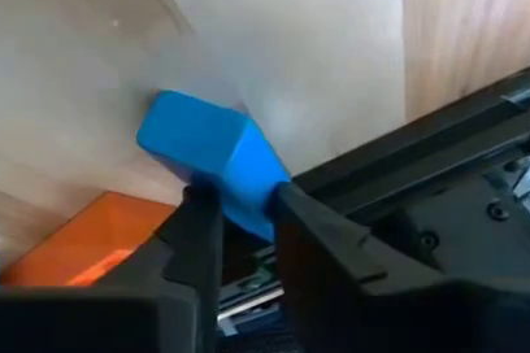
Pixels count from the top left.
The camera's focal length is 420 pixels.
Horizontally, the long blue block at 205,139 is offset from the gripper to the left.
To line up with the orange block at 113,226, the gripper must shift left.
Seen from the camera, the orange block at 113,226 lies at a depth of 11.6 centimetres.
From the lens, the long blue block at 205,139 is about 8.8 centimetres away.
